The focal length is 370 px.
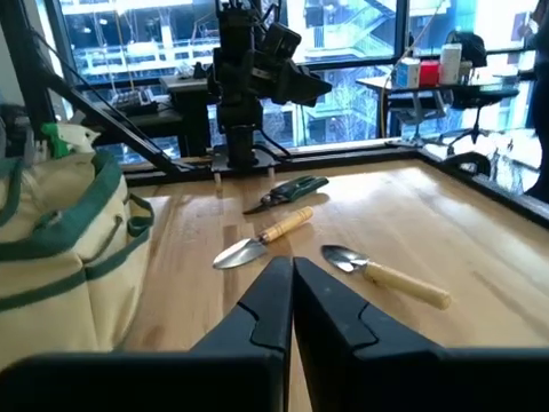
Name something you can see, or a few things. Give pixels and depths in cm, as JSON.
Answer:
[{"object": "gardening bag", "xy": [32, 254], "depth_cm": 22.7}]

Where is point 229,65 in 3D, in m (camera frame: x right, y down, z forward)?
(-0.075, -0.231, 0.609)

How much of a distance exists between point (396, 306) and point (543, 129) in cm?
209.1

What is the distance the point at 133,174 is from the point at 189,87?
0.450m

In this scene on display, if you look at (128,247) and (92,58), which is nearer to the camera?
(128,247)

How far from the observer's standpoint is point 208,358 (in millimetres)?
35

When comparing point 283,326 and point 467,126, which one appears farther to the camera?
point 467,126

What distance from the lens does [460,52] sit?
2.278 m

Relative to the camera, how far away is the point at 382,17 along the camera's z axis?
343.6cm

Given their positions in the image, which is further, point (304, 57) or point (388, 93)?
point (304, 57)

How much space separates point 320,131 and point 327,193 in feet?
10.120

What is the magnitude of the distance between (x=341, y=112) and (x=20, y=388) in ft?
12.232

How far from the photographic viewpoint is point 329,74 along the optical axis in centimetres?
352.0

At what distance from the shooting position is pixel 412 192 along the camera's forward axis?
619 millimetres

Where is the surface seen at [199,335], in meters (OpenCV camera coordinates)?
(-0.068, 0.118, 0.335)

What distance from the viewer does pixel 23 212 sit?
0.995ft

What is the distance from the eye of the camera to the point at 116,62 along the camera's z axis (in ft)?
11.131

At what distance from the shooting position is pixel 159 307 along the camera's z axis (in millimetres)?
376
